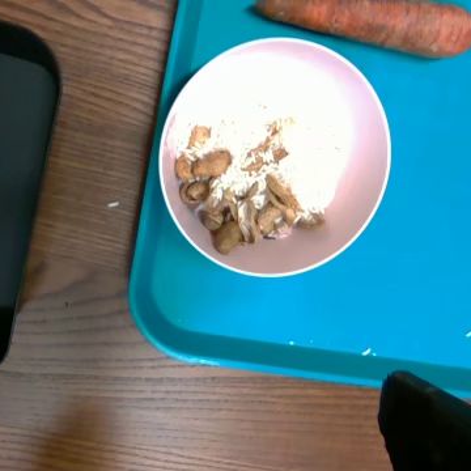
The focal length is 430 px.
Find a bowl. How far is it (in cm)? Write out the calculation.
Pixel: (275, 71)
Edge pixels: (275, 38), (275, 276)
Apparent size = 276 - 38 = 238 px
Actual size ≈ 12.0 cm
Distance from the camera = focal length * actual size / apparent size = 430 * 12.0 / 238 = 21.7 cm
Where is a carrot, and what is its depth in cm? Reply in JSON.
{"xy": [423, 28], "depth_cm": 22.8}
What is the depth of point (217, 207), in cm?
23.6
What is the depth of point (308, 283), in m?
0.279
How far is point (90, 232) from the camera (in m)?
0.261
